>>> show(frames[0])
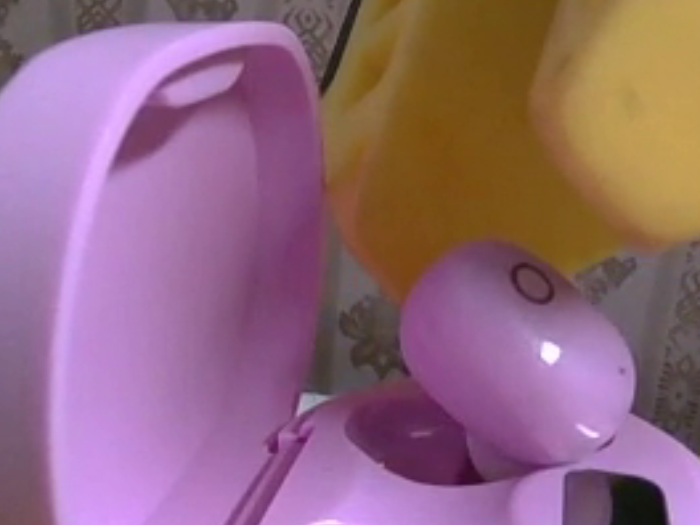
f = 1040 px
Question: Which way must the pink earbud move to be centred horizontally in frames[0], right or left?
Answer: left

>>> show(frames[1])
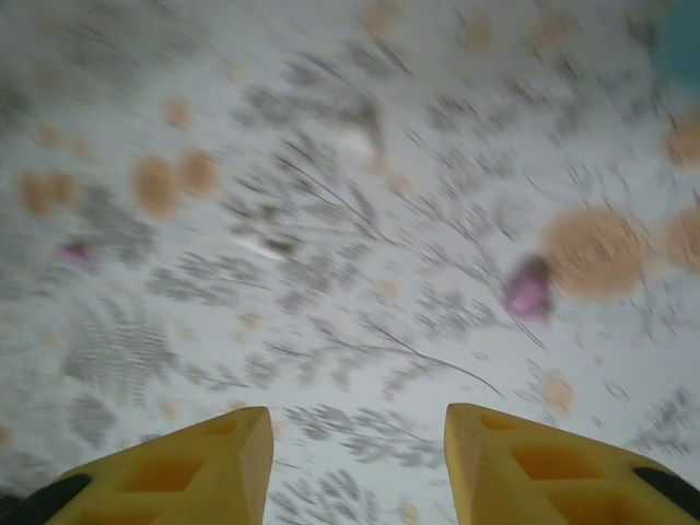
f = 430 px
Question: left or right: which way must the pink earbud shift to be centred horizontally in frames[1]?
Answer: left

